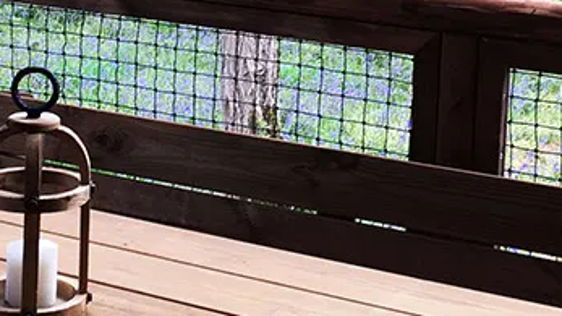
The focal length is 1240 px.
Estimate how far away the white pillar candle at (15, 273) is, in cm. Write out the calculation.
Edge pixels: (43, 239), (43, 308)
Real span ≈ 8.1 cm
Span in the image = 308 - 239 = 69 px
Distance from the camera = focal length · real span / span in the image = 1240 · 8.1 / 69 = 145.6 cm
